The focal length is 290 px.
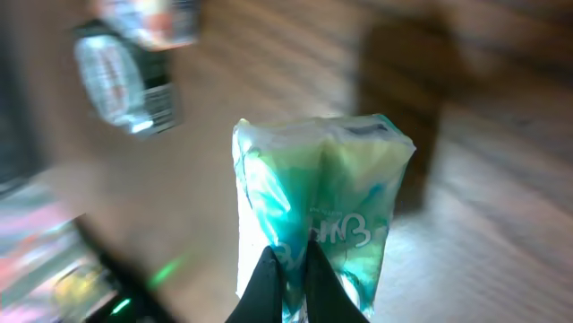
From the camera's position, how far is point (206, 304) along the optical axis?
1.042 ft

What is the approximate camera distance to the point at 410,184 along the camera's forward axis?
11.9cm

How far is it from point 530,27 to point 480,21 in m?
0.01

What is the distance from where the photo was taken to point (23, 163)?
17.10 inches

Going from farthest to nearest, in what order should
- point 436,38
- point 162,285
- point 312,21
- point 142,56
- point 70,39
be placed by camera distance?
1. point 162,285
2. point 70,39
3. point 142,56
4. point 312,21
5. point 436,38

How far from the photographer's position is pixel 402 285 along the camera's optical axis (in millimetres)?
144

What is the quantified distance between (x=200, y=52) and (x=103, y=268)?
483 mm

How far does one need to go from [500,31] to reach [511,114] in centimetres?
2.5

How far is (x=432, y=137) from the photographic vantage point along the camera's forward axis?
106 millimetres

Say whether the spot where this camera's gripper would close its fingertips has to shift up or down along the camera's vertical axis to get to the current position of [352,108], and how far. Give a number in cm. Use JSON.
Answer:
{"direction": "up", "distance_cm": 5.6}

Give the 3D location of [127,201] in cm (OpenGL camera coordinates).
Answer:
(-17.9, -4.7, -33.0)

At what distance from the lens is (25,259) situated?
2.867 ft

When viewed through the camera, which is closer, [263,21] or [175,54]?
[263,21]

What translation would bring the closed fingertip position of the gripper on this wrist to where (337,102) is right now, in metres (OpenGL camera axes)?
(0.023, 0.059, -0.028)

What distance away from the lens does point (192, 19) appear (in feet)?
0.48

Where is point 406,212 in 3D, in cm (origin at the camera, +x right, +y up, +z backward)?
(5.3, -2.2, -12.5)

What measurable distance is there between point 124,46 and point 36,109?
0.35m

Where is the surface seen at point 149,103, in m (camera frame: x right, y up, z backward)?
(-0.082, 0.035, -0.177)

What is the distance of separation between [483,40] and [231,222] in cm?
18.1

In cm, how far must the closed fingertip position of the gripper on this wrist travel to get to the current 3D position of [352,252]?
2.3

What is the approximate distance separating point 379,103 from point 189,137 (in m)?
0.14

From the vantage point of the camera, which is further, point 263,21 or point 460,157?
point 263,21

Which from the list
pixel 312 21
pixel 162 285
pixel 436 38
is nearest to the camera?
pixel 436 38

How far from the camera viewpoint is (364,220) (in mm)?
92

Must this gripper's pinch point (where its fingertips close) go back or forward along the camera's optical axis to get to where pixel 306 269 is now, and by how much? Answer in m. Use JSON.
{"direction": "back", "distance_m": 0.019}

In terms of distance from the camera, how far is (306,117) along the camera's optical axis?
0.444ft

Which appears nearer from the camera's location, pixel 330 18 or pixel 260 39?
pixel 330 18
